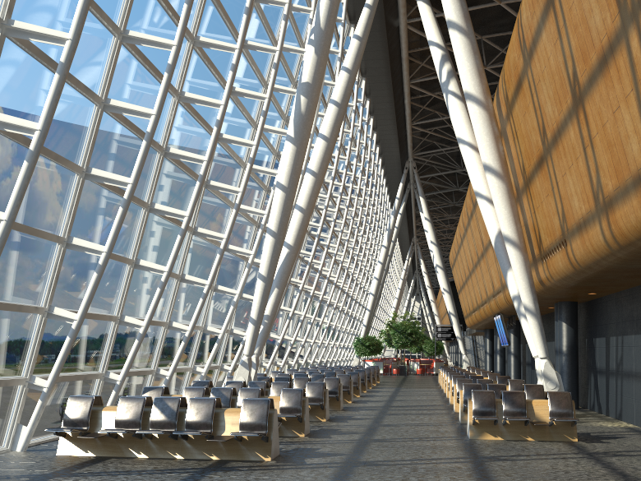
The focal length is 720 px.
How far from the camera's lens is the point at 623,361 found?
1655 centimetres

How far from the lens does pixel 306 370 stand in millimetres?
28361

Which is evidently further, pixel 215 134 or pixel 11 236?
pixel 215 134

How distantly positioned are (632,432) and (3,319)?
38.6 ft

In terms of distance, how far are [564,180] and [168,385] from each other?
9.50m

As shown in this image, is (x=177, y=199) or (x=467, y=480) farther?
(x=177, y=199)

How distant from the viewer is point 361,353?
48.2m

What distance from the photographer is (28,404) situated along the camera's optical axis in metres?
11.3

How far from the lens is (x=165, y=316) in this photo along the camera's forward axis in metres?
16.4

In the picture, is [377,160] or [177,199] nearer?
[177,199]

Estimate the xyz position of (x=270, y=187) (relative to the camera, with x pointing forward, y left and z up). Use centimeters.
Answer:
(2227, 151, 160)

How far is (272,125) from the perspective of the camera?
21.5 m

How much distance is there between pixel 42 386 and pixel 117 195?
3605mm

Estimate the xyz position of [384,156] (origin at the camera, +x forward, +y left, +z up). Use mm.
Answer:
(47057, -4075, 5311)

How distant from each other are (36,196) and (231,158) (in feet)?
27.5

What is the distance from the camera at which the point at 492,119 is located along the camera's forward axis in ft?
55.8

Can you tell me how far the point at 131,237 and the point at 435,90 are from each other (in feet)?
107

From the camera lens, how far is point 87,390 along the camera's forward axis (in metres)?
13.3

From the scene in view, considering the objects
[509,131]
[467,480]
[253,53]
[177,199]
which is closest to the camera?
[467,480]

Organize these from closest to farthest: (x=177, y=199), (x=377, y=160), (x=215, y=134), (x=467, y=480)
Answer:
(x=467, y=480)
(x=215, y=134)
(x=177, y=199)
(x=377, y=160)

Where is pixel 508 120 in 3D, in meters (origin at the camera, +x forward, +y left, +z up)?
(16.64, -4.23, 2.68)

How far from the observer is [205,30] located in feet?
49.5

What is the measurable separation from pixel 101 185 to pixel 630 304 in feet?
37.7
